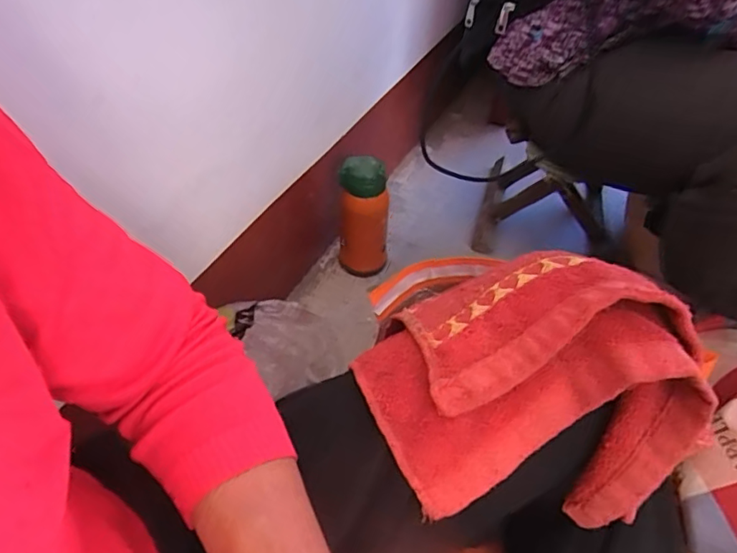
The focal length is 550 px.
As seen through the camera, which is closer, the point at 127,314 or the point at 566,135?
the point at 127,314

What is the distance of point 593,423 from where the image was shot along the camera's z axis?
0.337 m

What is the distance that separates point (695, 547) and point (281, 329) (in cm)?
45.8

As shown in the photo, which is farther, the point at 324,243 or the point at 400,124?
the point at 400,124

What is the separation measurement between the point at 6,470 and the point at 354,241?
0.733 metres

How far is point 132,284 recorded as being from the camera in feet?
0.877

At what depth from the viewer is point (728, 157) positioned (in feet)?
1.586

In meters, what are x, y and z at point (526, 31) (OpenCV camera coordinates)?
(0.196, -0.304, 0.695)

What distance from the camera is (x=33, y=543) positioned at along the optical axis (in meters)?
0.200

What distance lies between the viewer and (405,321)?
363mm

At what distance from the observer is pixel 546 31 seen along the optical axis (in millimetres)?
682

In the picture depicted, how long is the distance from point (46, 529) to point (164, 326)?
0.106 m

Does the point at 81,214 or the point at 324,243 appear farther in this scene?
the point at 324,243

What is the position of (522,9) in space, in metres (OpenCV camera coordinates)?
(0.193, -0.337, 0.705)

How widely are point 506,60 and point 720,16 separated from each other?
257 millimetres

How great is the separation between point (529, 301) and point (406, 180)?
83.9 centimetres

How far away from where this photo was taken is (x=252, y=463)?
269 mm

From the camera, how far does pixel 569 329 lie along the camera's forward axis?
0.295 m

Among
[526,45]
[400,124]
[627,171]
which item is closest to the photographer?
[627,171]

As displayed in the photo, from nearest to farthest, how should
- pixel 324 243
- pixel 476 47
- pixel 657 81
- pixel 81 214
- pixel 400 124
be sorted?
pixel 81 214 → pixel 657 81 → pixel 476 47 → pixel 324 243 → pixel 400 124

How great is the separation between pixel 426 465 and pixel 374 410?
0.141ft

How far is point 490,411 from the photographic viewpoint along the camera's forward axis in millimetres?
302

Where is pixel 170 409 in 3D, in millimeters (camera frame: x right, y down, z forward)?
(-101, 68, 274)
